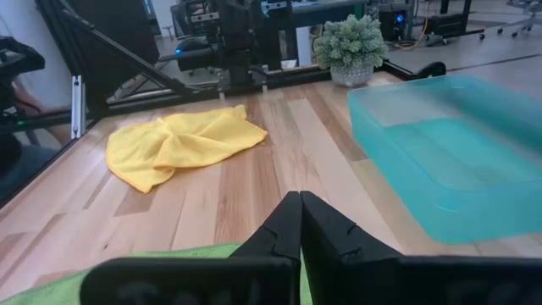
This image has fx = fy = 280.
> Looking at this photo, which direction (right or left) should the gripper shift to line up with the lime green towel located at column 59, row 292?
left
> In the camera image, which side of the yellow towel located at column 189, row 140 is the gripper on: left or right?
right
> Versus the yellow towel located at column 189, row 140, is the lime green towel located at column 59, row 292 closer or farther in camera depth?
closer
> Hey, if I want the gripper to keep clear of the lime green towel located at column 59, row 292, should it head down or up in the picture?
up
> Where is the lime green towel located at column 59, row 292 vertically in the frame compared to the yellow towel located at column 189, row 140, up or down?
down
